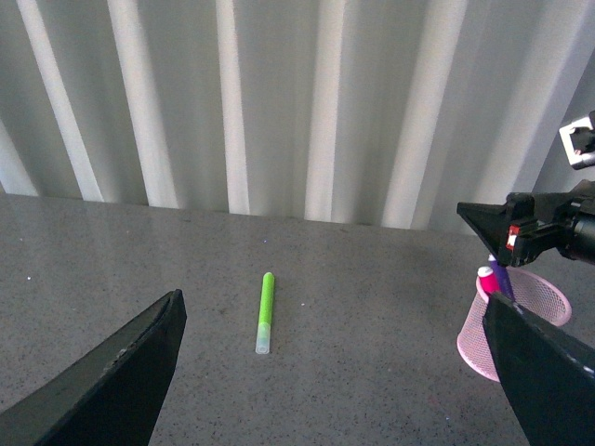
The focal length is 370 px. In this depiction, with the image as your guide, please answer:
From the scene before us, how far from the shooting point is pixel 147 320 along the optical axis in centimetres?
8.4

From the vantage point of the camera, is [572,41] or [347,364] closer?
[347,364]

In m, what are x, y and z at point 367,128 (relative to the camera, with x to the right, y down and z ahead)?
(0.116, -0.164, 0.610)

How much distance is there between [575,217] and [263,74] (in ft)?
1.47

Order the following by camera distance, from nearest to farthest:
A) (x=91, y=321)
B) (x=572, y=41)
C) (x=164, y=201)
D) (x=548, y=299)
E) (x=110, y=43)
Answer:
(x=548, y=299)
(x=91, y=321)
(x=572, y=41)
(x=110, y=43)
(x=164, y=201)

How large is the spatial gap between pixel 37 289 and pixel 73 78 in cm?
33.3

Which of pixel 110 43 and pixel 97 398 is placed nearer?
pixel 97 398

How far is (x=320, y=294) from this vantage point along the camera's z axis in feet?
1.70

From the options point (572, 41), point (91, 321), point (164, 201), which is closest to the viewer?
point (91, 321)

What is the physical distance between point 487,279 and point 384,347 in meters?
0.14

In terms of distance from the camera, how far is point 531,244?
30.0 cm

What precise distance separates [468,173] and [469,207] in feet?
1.14

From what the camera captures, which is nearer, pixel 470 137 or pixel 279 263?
pixel 279 263

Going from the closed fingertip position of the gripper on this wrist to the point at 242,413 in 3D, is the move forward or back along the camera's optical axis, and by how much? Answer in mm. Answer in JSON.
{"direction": "forward", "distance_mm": 260}

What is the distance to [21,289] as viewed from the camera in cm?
50.0

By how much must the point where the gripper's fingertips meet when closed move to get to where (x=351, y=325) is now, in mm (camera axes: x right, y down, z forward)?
(60, 102, 369)

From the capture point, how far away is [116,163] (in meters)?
0.70

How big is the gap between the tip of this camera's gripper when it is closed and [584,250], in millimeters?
292

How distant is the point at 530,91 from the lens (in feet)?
1.80

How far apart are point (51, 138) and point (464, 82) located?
718 mm

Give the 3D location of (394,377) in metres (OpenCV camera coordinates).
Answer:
(0.107, 0.164, 0.406)

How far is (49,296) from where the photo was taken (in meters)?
0.49

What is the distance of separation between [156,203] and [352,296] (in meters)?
0.42

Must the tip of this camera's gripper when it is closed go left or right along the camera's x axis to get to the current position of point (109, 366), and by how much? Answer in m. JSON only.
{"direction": "left", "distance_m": 0.044}

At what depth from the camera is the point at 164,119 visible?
0.61 metres

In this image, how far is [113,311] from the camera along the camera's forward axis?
0.47m

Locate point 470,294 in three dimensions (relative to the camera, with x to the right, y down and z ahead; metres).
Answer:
(0.251, 0.095, 0.534)
